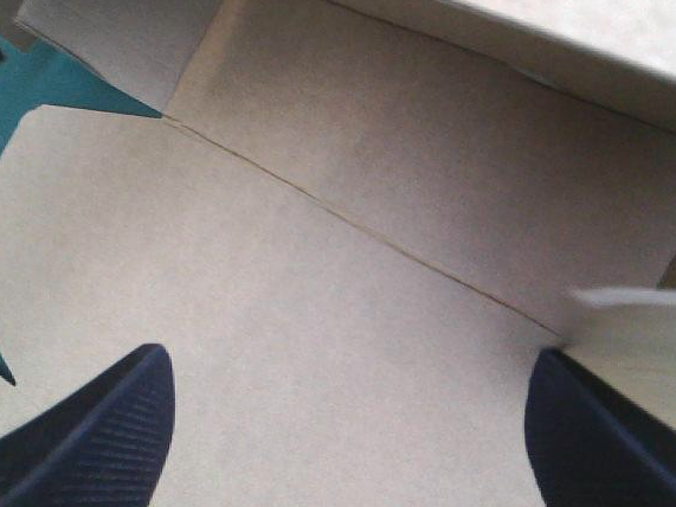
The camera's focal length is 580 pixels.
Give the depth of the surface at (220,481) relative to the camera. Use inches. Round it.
The surface at (220,481) sits about 12 inches away.
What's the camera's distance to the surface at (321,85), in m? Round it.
The camera is 0.32 metres from the surface at (321,85).
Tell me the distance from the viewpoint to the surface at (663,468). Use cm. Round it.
8 centimetres.
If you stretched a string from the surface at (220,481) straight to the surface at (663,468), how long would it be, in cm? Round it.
Approximately 26 centimetres.
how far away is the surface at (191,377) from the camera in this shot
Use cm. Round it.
Approximately 32 centimetres.
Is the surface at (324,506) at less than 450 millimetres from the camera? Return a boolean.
True
